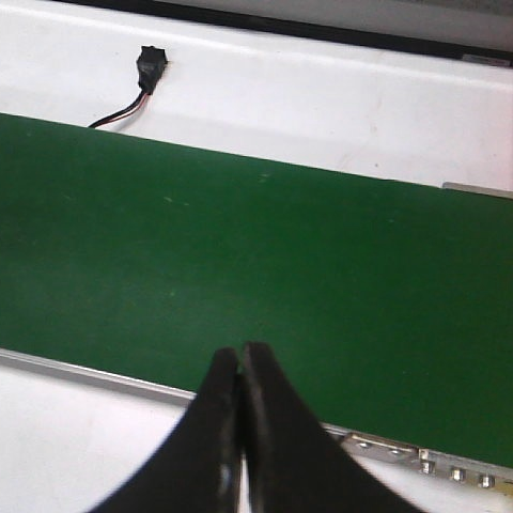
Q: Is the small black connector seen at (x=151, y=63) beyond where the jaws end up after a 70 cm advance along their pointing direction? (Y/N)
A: N.
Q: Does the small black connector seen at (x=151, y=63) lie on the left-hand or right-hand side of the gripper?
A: left
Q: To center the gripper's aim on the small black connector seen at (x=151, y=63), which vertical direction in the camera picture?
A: up
